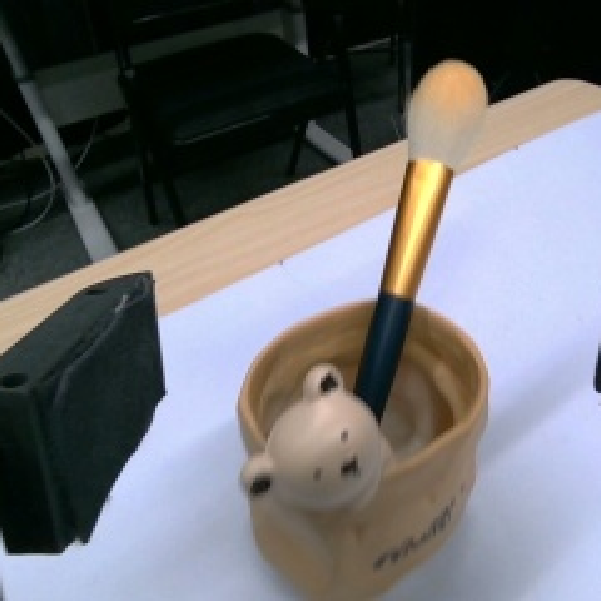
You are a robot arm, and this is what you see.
**Question:** Is a small leftward camera yaw a good way to centre the gold ferrule?
**Answer:** no

**Question:** Sweeping your eyes across from the left edge, would the gold ferrule be seen before or after the midpoint?
**Answer:** after

